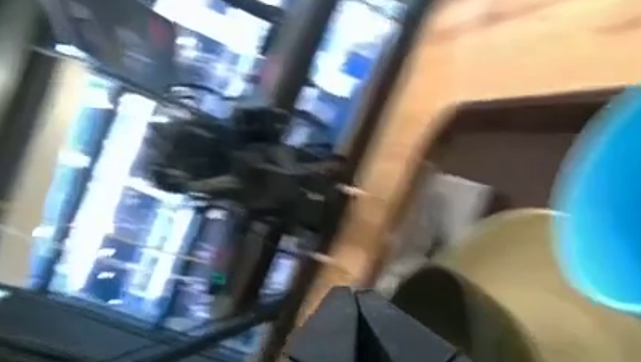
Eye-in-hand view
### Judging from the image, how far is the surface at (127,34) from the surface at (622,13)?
Around 0.999 m

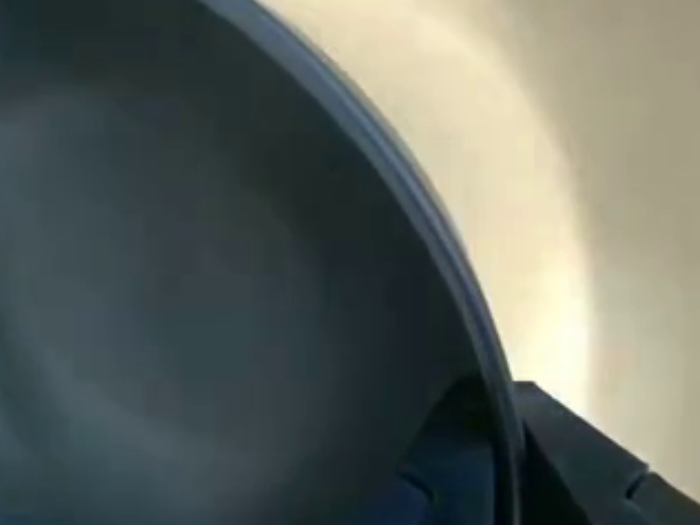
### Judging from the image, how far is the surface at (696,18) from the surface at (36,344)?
Around 0.134 m

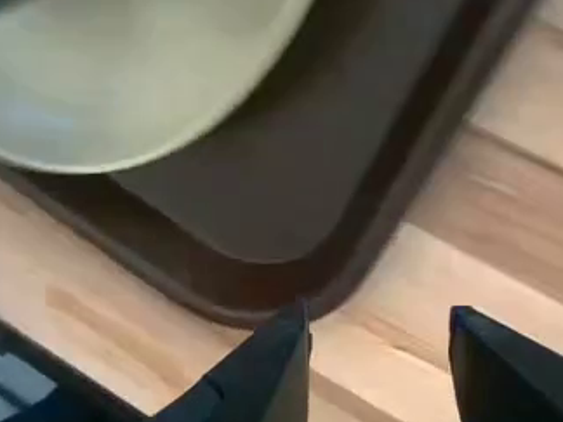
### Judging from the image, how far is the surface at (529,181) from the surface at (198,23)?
Around 0.137 m

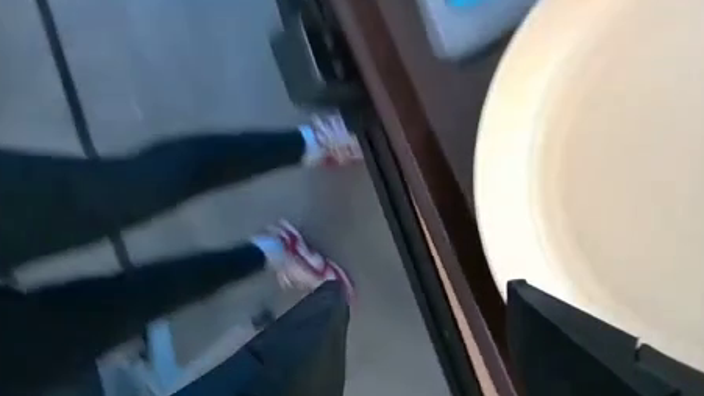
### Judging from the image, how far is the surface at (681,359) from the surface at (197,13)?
Around 1.630 m

